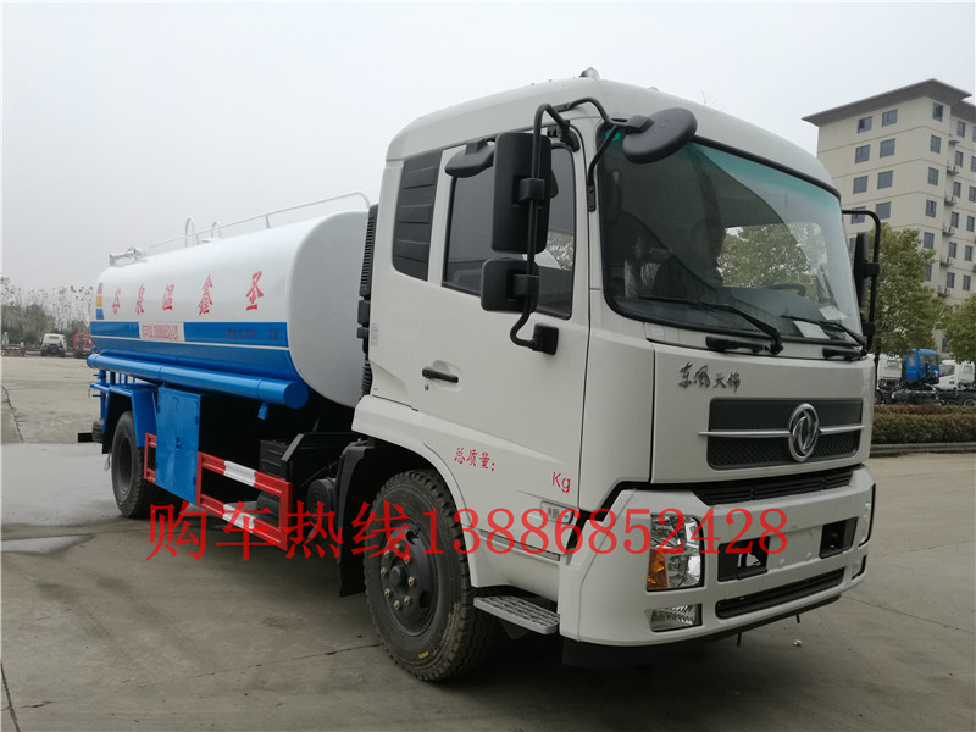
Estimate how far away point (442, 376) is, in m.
3.448
